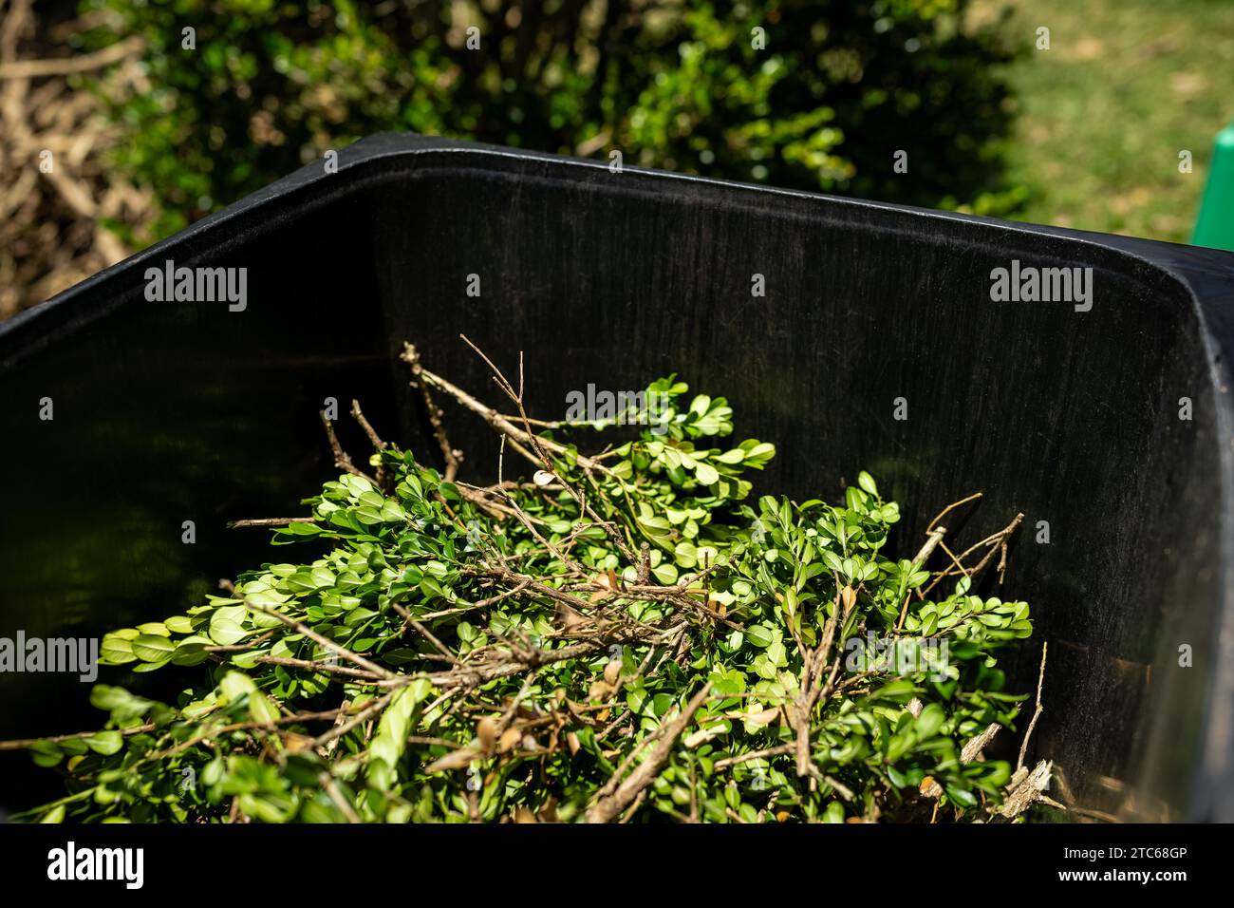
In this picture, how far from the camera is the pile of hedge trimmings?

22.7 inches.

